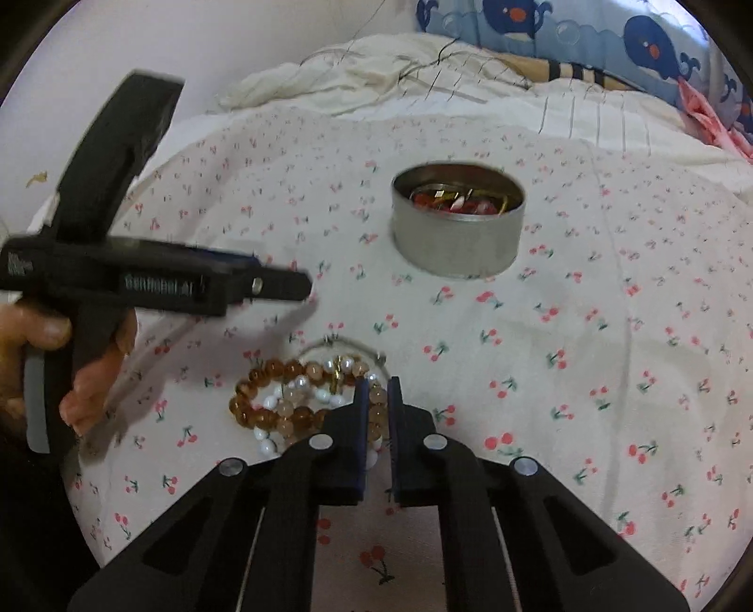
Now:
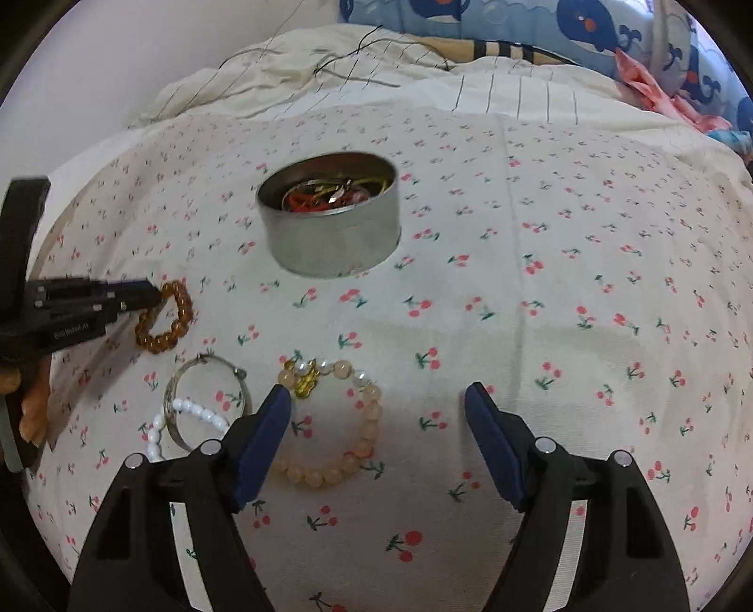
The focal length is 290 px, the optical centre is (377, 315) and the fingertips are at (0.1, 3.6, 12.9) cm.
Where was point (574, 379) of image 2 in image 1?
[665, 387]
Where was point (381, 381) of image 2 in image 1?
[520, 375]
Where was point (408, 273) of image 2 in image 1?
[533, 283]
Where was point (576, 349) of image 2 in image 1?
[666, 361]
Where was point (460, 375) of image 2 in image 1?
[584, 375]
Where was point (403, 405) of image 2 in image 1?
[538, 397]
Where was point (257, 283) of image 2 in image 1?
[387, 275]
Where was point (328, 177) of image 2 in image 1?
[451, 184]
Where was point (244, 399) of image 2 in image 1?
[384, 385]
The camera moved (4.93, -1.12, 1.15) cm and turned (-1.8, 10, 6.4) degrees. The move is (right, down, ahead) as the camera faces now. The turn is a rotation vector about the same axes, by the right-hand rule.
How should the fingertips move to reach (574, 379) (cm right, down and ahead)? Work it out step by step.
Same point in image 1: (665, 387)
Lens distortion: too large to triangulate
Estimated depth ≈ 11.0 cm
Right of the camera ≈ 9.2 cm
Down from the camera ≈ 3.0 cm
From the fingertips = (right, down, depth) - fingertips = (9.2, 3.0, 11.0) - (0.1, 3.6, 12.9) = (9.1, -0.6, -1.9) cm
Between the fingers? no
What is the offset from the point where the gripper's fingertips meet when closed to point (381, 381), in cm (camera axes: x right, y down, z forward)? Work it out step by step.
Same point in image 1: (520, 375)
Lens distortion: too large to triangulate
Estimated depth ≈ 13.1 cm
Right of the camera = (x - centre x) * depth / focal length = (381 - 377) * 13.1 / 290 = 0.2 cm
Down from the camera = (y - centre y) * depth / focal length = (381 - 315) * 13.1 / 290 = 3.0 cm
From the fingertips = (right, down, depth) - fingertips = (0.2, 3.0, 13.1) - (0.1, 3.6, 12.9) = (0.1, -0.6, 0.2) cm
Between the fingers? yes
